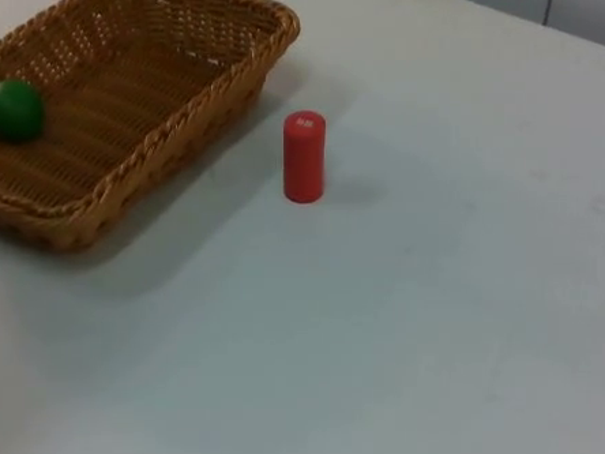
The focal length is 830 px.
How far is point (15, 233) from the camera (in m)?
0.59
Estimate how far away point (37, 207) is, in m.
0.52
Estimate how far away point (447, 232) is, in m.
0.59
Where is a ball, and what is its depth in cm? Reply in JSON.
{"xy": [15, 109], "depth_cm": 63.0}
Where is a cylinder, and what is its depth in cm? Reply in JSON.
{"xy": [304, 157], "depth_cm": 58.2}
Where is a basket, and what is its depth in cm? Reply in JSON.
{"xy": [81, 220], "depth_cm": 52.7}
